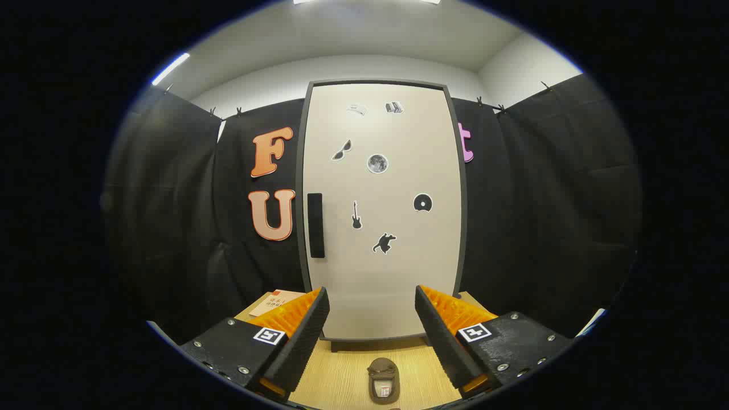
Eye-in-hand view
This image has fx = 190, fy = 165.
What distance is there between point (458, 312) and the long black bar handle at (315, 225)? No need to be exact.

About 328mm.

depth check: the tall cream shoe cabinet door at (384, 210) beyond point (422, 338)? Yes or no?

No.

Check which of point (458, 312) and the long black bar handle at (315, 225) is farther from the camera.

The long black bar handle at (315, 225).

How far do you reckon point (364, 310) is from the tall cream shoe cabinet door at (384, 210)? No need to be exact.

About 282mm.

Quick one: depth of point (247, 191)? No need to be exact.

About 917mm.

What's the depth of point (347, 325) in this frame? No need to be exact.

About 402mm.

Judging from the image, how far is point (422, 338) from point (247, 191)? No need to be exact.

About 1183mm.

